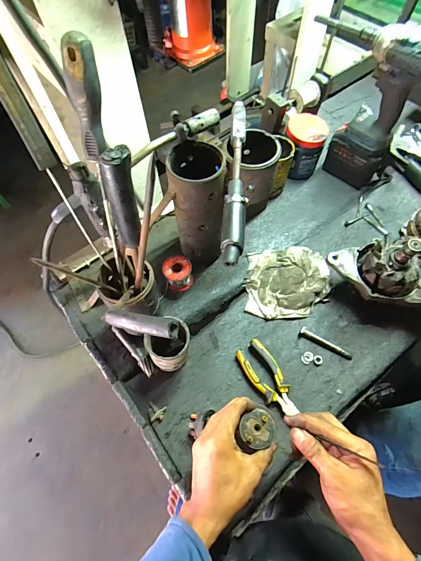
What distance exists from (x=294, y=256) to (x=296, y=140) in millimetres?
255

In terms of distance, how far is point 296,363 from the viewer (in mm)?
557

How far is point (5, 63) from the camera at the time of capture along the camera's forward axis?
0.972ft

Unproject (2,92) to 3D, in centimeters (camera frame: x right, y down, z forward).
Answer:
(-20.1, -18.2, 29.1)

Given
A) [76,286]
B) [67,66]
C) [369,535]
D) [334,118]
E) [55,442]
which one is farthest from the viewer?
[55,442]

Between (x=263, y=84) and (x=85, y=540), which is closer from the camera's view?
(x=85, y=540)

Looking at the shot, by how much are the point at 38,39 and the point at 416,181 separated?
0.781 meters

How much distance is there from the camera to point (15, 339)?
1.495 meters

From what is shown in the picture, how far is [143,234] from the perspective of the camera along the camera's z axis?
0.343m

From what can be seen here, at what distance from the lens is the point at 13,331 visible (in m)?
1.513

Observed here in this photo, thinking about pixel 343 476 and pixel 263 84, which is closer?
pixel 343 476

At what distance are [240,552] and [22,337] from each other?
1.476 m

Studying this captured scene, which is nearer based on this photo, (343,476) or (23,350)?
(343,476)

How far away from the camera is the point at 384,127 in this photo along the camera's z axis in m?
0.610

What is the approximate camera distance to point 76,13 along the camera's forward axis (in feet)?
1.532

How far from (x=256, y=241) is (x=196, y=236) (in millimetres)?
169

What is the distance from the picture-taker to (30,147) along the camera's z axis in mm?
320

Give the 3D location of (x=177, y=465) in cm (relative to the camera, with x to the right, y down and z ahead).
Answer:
(-5.1, 29.0, 47.4)

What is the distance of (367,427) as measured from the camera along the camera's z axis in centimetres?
80.0

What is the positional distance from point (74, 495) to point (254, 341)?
3.755 feet

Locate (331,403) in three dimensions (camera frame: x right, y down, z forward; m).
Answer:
(0.208, 0.212, 0.521)

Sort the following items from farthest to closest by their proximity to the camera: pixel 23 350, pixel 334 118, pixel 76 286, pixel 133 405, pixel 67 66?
pixel 23 350
pixel 334 118
pixel 76 286
pixel 133 405
pixel 67 66

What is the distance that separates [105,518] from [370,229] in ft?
4.452
